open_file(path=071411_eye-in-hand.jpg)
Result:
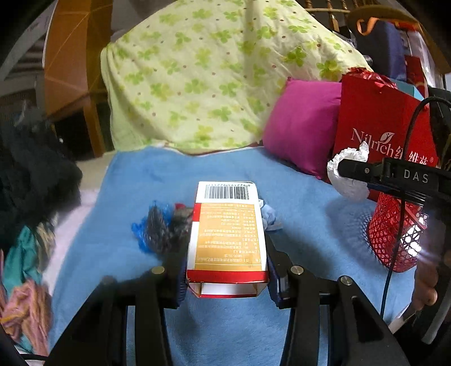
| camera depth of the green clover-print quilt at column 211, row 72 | 81.4 centimeters |
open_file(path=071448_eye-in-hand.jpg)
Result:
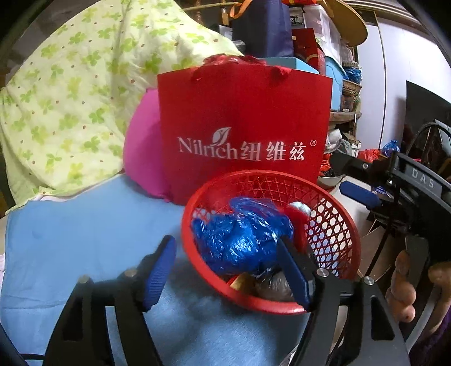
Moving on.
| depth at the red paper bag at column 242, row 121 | 26.4 centimeters |
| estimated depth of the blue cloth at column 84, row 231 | 35.9 centimeters |
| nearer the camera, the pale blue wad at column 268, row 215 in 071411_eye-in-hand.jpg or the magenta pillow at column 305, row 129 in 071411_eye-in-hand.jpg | The pale blue wad |
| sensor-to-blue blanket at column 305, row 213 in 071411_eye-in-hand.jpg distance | 35.8 centimeters |
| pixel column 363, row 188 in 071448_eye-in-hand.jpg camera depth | 16.1 centimeters |
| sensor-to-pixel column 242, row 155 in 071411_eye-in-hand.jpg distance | 69.3 centimeters |
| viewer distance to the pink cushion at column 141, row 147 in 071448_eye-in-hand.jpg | 44.2 centimeters |
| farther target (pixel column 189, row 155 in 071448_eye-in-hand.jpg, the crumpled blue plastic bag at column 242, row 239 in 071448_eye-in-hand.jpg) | Pixel column 189, row 155 in 071448_eye-in-hand.jpg |
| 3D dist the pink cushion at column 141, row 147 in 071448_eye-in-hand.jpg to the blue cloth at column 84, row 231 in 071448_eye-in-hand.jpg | 29.6 centimeters |
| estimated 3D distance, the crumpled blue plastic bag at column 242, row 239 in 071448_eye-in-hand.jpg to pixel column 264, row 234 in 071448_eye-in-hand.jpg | 2.1 centimeters |
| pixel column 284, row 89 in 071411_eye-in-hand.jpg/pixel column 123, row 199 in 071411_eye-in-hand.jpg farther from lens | Pixel column 284, row 89 in 071411_eye-in-hand.jpg |
